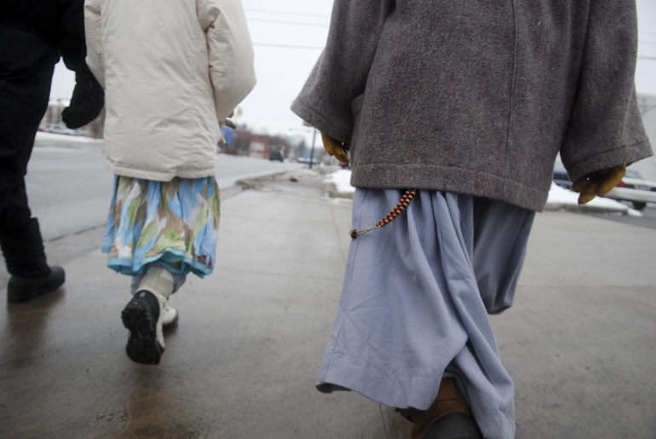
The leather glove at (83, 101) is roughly 0.10 m across.
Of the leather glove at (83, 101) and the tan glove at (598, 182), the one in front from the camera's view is the tan glove.
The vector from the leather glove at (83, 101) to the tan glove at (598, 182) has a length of 1.52 m.
